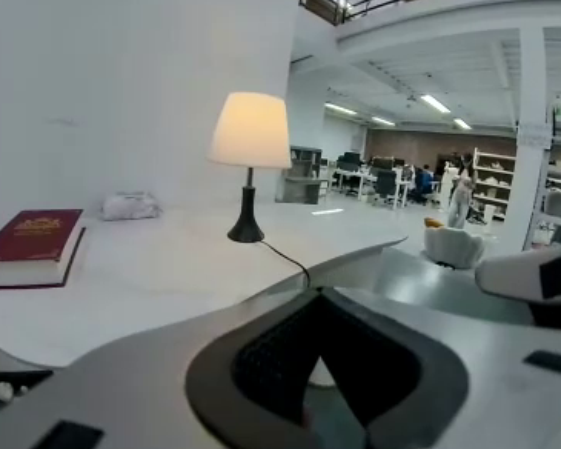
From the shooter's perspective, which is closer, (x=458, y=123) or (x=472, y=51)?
(x=472, y=51)

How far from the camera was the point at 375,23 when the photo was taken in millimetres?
1969

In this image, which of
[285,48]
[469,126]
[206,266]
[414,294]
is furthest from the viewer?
[469,126]

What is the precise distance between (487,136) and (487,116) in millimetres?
525

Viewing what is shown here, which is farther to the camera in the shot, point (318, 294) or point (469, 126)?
point (469, 126)

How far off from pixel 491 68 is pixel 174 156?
3.82 metres

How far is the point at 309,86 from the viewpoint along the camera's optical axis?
12.581ft

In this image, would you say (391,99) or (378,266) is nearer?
(378,266)

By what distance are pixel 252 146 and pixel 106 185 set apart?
20.79 inches

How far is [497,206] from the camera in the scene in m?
4.10

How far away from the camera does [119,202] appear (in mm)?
618

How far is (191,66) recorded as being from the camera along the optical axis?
2.186 feet

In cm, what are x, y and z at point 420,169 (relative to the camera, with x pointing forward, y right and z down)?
(464.0, 319.3, -116.5)

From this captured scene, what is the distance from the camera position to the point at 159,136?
70.1 centimetres

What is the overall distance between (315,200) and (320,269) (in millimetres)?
3914

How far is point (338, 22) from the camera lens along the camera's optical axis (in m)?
2.53

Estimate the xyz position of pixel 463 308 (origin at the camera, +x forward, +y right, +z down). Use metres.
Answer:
(1.462, 1.350, 0.706)

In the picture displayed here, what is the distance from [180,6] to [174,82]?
27.2cm

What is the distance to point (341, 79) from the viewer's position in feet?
12.38

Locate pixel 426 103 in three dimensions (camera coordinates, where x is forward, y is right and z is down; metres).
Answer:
(3.551, 2.814, -2.264)

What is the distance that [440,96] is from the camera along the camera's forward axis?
328.1 centimetres

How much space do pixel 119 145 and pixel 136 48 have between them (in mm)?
313

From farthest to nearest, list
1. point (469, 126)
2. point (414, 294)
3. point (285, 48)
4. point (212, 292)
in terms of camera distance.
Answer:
point (469, 126), point (414, 294), point (285, 48), point (212, 292)
